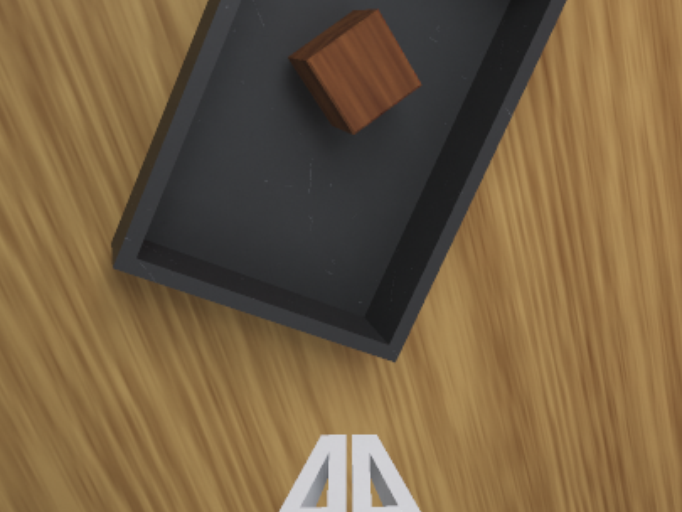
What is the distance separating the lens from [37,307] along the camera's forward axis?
35.3 cm

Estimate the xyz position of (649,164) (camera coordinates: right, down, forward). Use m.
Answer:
(0.169, -0.050, 0.423)

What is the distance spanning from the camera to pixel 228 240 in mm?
366

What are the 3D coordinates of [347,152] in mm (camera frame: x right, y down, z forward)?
(3, -49, 370)

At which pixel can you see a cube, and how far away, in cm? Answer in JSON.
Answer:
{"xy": [356, 69], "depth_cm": 32.3}

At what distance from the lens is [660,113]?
41.7 cm

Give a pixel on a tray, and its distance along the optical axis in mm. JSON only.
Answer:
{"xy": [271, 149], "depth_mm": 360}

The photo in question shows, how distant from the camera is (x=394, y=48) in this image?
1.067ft

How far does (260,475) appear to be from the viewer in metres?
0.408

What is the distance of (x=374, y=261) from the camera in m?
0.390

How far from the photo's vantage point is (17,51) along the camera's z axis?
0.323 meters

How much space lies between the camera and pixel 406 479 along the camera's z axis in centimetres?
43.5
